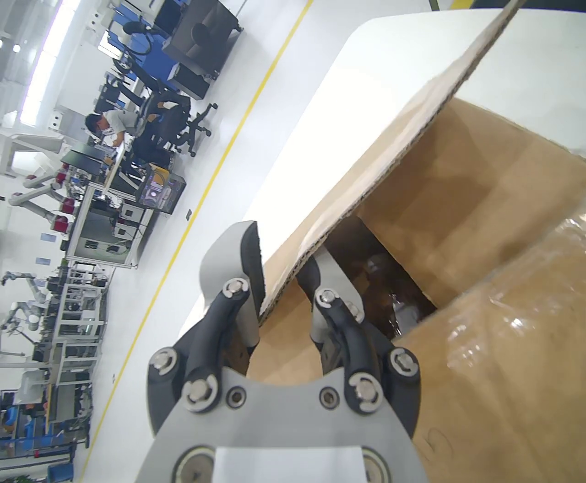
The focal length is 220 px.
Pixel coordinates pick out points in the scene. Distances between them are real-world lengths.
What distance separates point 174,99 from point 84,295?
410.5 centimetres

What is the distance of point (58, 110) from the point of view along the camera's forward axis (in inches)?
166.19

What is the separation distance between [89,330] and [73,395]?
4.171 ft

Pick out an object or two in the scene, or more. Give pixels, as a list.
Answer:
- box (481, 193)

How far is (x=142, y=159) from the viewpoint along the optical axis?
9.686 feet

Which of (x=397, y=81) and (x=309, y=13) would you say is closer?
(x=397, y=81)

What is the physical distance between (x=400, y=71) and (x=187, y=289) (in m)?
2.109

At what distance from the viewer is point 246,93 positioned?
85.57 inches

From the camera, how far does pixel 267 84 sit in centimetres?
192.6

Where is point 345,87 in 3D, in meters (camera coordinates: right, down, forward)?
(0.124, -0.325, 0.440)

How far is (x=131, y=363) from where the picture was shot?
8.370 ft

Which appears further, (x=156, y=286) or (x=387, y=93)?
(x=156, y=286)

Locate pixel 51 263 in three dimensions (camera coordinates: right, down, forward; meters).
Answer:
(-5.326, 0.454, 4.624)

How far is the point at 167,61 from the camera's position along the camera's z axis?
10.023 ft

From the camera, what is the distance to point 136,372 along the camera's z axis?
2.394 m

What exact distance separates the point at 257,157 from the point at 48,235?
5.928m

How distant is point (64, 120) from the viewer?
4343 millimetres

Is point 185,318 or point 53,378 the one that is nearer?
point 185,318
